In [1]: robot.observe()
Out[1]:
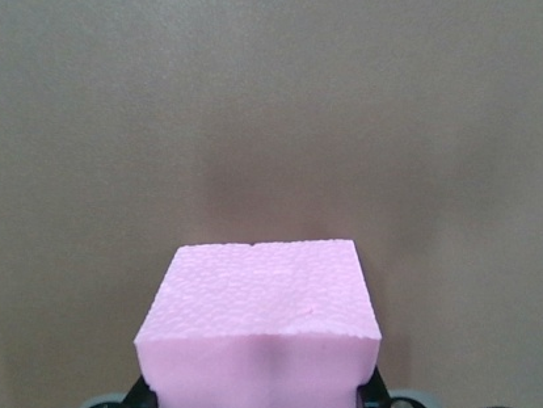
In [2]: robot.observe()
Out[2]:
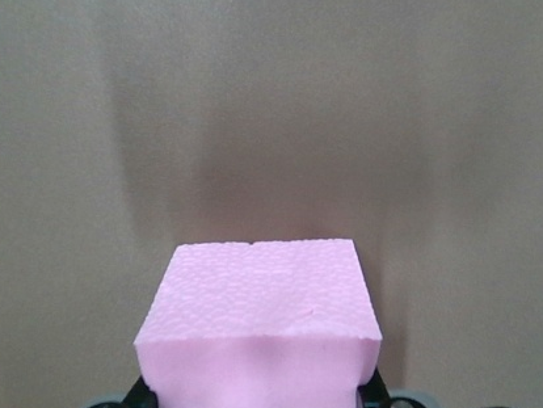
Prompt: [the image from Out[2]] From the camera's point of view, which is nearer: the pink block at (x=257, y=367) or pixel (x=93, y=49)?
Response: pink block at (x=257, y=367)

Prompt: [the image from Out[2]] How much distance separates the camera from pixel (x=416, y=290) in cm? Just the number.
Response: 18.1

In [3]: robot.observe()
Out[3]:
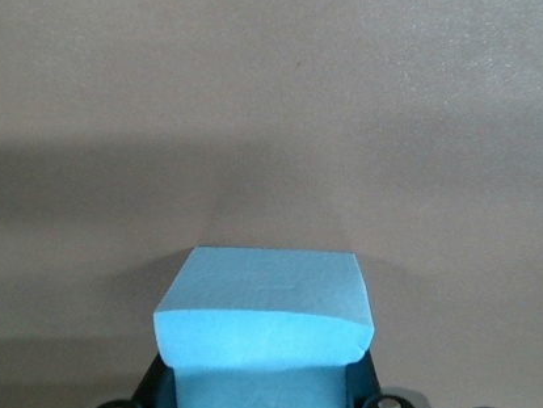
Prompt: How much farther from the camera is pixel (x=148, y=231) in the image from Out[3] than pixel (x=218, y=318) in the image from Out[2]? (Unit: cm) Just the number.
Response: 6.7

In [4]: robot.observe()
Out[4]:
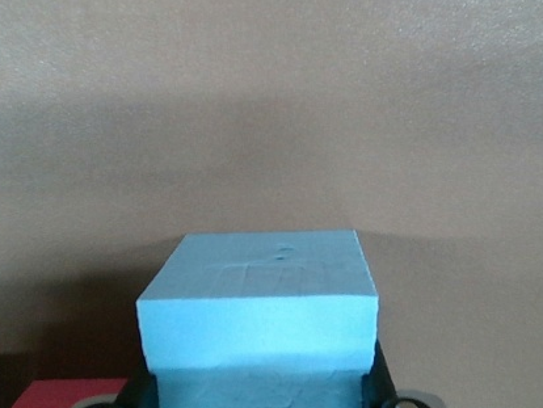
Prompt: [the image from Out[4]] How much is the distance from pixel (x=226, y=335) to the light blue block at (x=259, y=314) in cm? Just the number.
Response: 1.0

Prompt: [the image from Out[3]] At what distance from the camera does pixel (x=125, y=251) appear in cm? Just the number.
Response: 19.7

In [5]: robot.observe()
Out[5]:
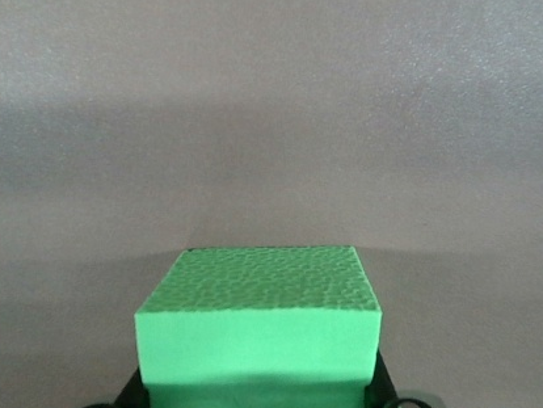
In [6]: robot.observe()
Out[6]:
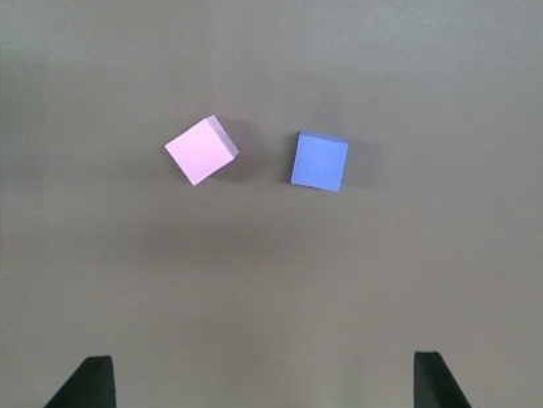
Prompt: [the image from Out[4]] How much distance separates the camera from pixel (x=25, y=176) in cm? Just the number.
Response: 18.6

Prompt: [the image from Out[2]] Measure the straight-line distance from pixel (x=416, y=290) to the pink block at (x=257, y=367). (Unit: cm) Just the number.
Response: 8.1

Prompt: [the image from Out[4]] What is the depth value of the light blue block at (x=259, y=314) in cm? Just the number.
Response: 13.0

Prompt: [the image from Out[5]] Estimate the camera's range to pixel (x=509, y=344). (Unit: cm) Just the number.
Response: 18.5

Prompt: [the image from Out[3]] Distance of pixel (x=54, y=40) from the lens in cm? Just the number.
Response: 18.2

